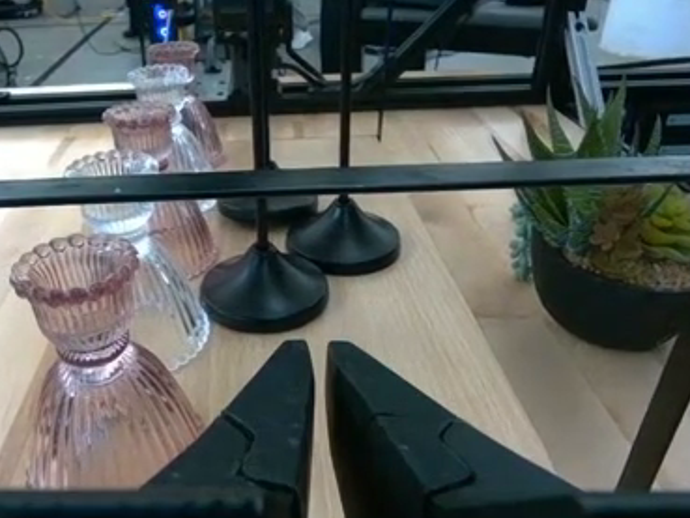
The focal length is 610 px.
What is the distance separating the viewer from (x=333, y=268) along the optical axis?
1.382ft

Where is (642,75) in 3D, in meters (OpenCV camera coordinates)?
(0.354, -0.221, 0.780)

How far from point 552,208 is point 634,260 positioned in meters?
0.050

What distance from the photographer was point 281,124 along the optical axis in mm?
695

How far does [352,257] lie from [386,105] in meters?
0.361

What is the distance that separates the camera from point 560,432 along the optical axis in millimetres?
318

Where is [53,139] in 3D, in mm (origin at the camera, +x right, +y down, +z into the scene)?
(-326, -134, 639)

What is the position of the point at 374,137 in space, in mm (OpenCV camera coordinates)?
(29, -130, 657)

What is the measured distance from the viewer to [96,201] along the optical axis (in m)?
0.129

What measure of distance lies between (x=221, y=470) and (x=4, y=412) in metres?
0.310

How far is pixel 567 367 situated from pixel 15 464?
0.986 ft

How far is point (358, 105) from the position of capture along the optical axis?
28.84 inches

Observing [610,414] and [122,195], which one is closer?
[122,195]

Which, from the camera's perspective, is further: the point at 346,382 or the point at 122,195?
the point at 122,195

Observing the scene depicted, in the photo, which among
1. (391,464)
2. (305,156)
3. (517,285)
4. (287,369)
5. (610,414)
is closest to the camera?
(391,464)

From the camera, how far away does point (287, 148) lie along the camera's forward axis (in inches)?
24.99

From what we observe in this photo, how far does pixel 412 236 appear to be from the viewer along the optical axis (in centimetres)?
47.2

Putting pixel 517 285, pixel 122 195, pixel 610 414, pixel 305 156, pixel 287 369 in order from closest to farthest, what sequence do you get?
pixel 287 369 < pixel 122 195 < pixel 610 414 < pixel 517 285 < pixel 305 156

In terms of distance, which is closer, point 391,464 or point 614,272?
point 391,464

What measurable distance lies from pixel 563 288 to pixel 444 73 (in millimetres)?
497

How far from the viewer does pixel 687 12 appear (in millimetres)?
3178

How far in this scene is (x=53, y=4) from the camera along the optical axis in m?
3.287

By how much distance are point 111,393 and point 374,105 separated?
582 millimetres
